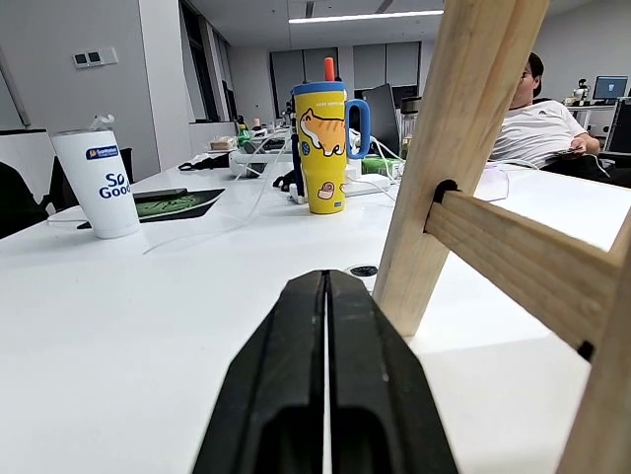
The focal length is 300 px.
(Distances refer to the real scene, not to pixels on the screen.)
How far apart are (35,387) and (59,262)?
0.920 ft

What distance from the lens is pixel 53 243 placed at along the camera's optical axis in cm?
48.9

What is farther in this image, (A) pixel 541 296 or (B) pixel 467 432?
(B) pixel 467 432

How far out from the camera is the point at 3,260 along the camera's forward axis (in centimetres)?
43.1

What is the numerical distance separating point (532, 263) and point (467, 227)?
35 mm

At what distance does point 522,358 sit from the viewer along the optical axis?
0.629ft

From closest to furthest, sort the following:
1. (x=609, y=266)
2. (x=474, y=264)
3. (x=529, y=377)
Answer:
(x=609, y=266)
(x=474, y=264)
(x=529, y=377)

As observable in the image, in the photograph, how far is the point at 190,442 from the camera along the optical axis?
157 mm

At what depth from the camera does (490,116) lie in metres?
0.13

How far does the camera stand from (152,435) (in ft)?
0.53

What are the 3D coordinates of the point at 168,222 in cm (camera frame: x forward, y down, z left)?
(55.8, -6.7, 28.8)

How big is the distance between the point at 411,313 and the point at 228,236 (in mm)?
337

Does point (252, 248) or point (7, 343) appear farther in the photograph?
point (252, 248)

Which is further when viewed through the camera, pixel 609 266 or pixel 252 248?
pixel 252 248

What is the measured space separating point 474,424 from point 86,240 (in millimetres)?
583

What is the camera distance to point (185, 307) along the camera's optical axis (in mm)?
277

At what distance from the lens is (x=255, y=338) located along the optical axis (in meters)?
0.07

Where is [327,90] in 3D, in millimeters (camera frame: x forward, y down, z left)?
(455, -256, -9)

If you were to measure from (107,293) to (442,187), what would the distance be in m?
0.34

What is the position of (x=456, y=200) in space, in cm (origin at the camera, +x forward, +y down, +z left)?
(12.5, -2.4, -5.6)

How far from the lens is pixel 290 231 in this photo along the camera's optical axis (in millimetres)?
458

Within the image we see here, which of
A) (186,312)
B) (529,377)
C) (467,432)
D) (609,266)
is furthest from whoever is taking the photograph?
(186,312)

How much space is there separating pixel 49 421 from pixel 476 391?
0.25 m
